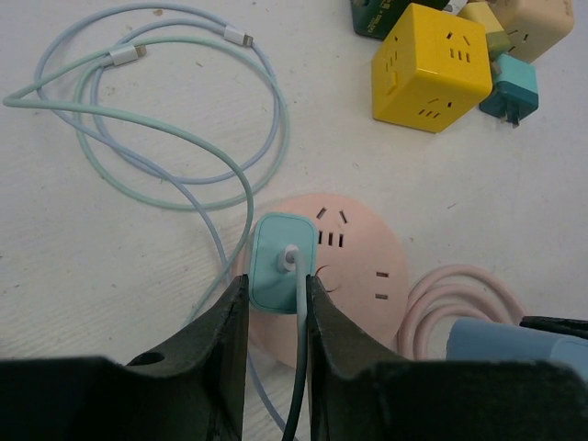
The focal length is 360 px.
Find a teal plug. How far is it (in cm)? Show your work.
Pixel: (278, 230)
Edge pixels: (276, 312), (286, 214)
Apparent size = sqrt((286 - 276)**2 + (312 - 214)**2) = 99 px
Real size ~ 4.1 cm
Depth = focal length * real size / apparent size = 360 * 4.1 / 99 = 14.9 cm
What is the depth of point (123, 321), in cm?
19.0
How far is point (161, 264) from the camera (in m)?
0.203
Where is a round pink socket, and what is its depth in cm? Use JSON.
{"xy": [362, 271], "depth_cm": 20.5}
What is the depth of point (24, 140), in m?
0.200
